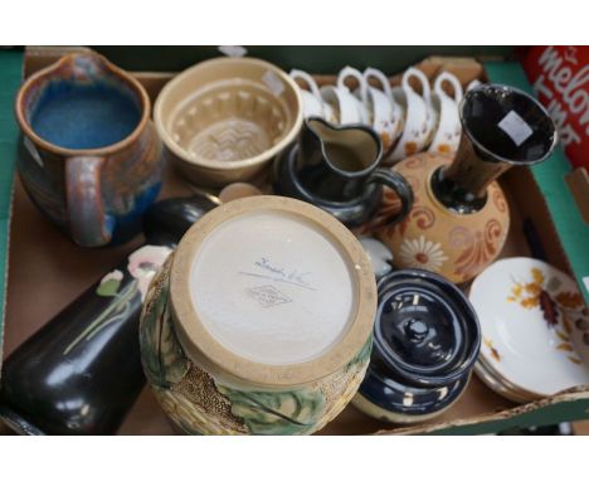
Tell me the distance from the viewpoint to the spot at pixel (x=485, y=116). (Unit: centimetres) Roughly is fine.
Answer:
87
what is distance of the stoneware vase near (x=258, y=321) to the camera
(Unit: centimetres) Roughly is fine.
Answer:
66
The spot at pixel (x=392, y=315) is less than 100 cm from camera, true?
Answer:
yes
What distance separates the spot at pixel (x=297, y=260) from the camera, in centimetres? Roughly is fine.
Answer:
69
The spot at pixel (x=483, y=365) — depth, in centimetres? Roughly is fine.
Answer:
92
